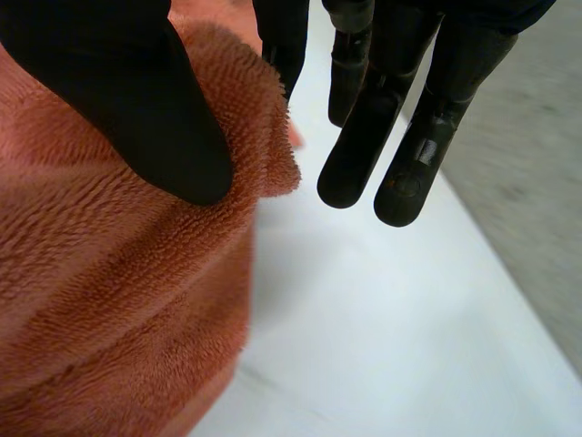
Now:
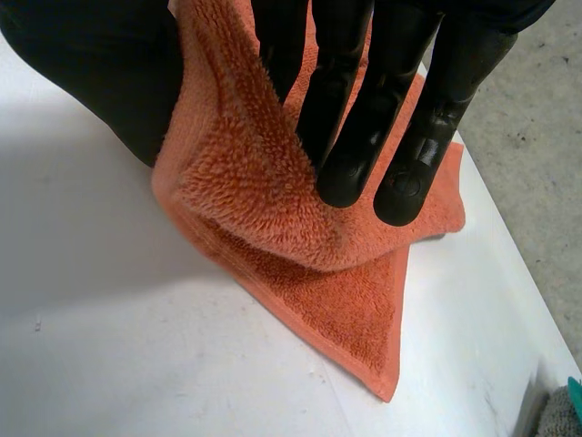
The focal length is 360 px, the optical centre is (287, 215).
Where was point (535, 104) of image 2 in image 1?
[525, 154]
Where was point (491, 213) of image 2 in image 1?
[492, 272]
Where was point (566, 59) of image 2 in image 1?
[551, 109]
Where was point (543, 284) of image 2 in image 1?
[562, 346]
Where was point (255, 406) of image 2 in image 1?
out of view
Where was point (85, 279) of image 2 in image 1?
out of view
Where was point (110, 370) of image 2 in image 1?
out of view
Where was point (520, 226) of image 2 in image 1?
[528, 282]
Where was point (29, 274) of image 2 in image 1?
out of view
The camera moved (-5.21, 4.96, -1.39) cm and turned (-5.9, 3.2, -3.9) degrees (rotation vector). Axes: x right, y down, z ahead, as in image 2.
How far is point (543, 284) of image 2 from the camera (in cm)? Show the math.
In image 1: (562, 346)
Lens distortion: small
Corrected for the turn = (562, 346) rotated by (5.9, -3.2, 3.9) degrees = (516, 318)
Parallax in y = 318 - 284 = 34 px
Pixels from centre = 318 - 215 = 103 px
Depth = (focal length * move down - pixels from centre * move ahead) / parallax = (360 * 4.96 - 103 * (-1.39)) / 34 = (1785.6 - (-143.17)) / 34 = 1928.77 / 34 = 56.7 cm
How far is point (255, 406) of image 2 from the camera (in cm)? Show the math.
In image 1: out of view, so can't triangulate
Estimated depth ~ 13.7 cm
